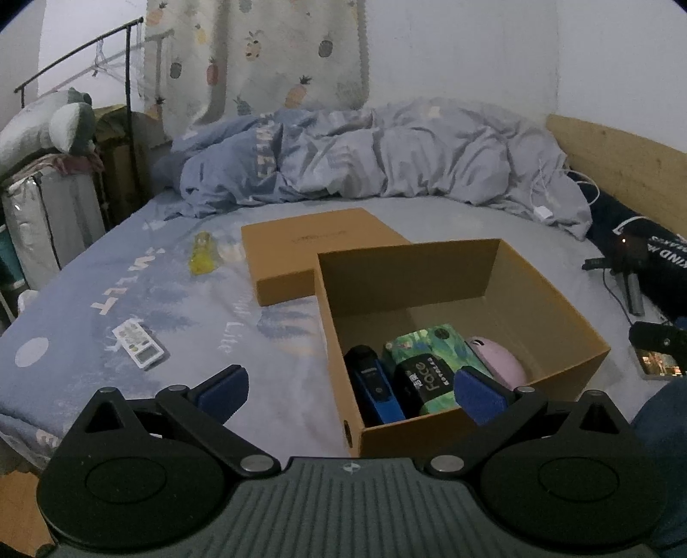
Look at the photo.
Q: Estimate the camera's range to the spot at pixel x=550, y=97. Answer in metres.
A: 1.165
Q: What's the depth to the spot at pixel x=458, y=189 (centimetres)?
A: 95.2
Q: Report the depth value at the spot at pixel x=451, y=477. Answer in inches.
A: 2.2
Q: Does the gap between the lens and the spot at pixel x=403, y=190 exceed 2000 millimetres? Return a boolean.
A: false
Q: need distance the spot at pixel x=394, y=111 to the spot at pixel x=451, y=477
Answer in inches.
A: 53.1
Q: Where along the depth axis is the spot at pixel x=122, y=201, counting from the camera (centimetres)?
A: 111.5
